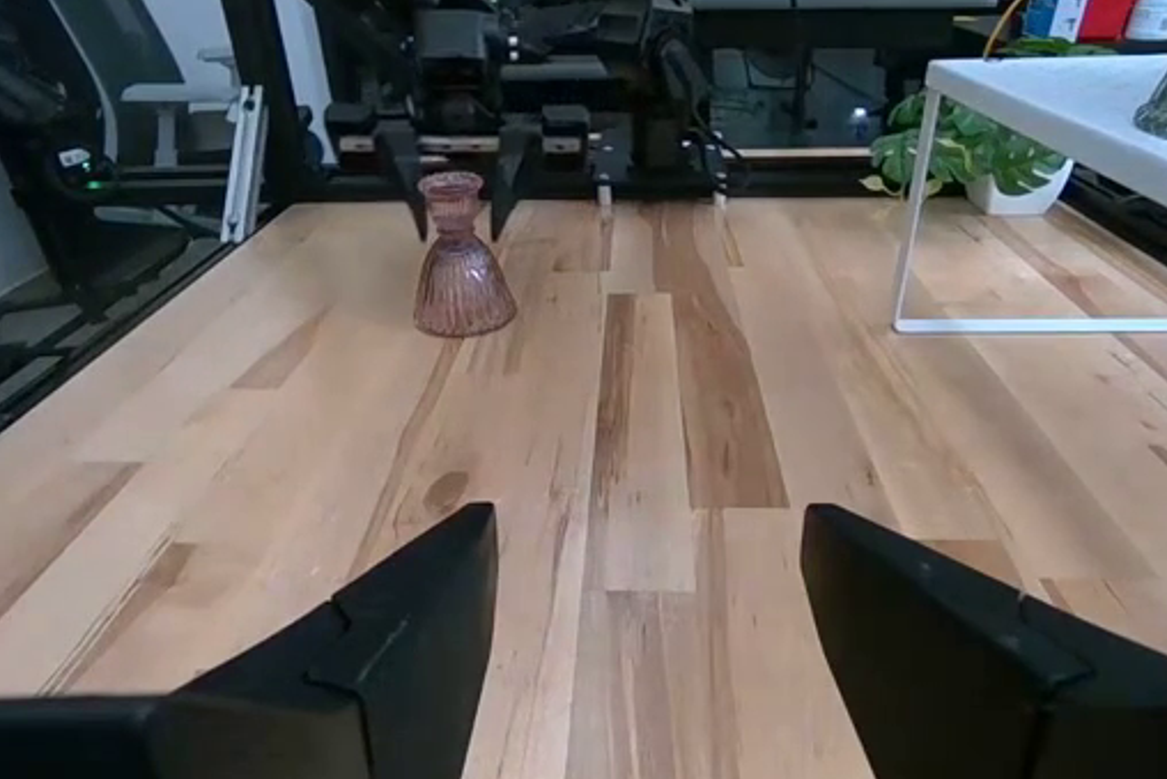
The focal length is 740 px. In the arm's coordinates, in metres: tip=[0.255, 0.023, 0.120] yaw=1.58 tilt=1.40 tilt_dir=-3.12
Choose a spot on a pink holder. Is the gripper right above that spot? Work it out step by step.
Pink holder: at (458, 260)
Going straight down, the gripper lands: below the image
Offset right in the image ≈ -0.100 m
Offset up in the image ≈ 0.366 m
Image right, in the arm's axes = (cos(yaw), sin(yaw)) = (cos(1.58), sin(1.58)) = (-0.009, 1.000)
Image up, in the arm's axes = (-sin(yaw), cos(yaw)) = (-1.000, -0.009)
Move = offset right × image right + offset up × image up = -0.100 × (-0.009, 1.000) + 0.366 × (-1.000, -0.009) = (-0.365, -0.103) m
Goal = tip + move = (0.255, 0.023) + (-0.365, -0.103) = (-0.110, -0.080) m
Length of the move = √((-0.365)² + (-0.103)²) = 0.379 m
Lined up (within 0.02 m)? 0.379 ≥ 0.02, so no
